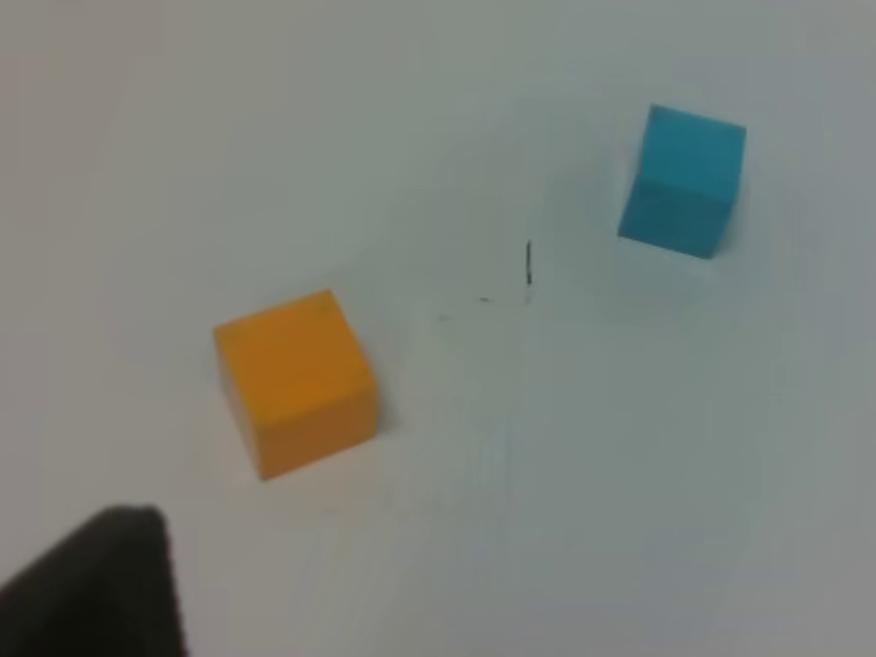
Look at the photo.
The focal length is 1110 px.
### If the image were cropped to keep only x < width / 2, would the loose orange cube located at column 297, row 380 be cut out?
no

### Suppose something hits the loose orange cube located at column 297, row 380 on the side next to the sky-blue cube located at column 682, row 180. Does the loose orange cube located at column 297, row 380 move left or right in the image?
left

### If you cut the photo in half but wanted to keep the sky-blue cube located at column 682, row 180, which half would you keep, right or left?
right

